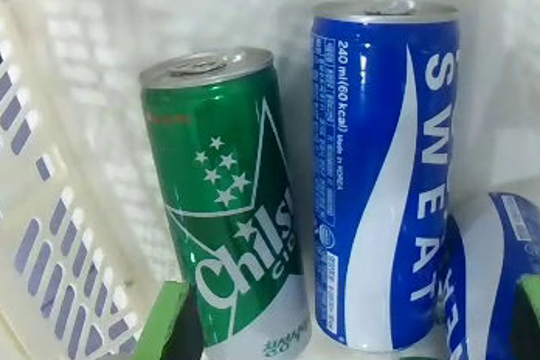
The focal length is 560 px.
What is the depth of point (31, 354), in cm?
18.5
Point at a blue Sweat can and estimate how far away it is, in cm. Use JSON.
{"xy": [500, 241], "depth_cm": 20.2}
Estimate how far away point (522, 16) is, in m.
0.210
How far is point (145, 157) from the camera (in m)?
0.249
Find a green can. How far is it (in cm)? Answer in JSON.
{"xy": [210, 101], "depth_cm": 18.4}
